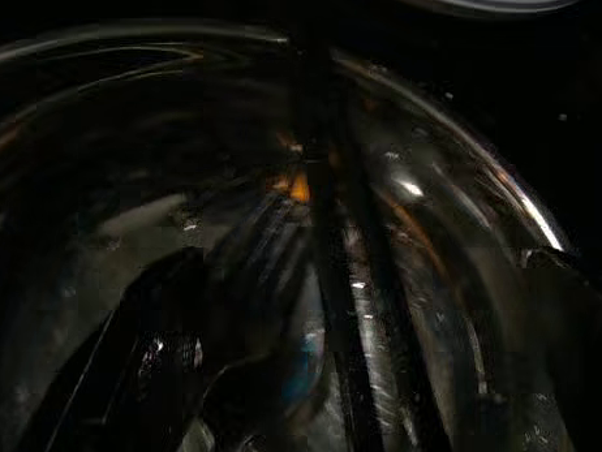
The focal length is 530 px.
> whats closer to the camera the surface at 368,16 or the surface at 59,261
surface at 59,261
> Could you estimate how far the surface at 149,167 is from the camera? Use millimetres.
156
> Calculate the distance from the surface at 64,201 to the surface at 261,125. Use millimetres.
57
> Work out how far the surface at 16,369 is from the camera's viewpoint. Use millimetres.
140
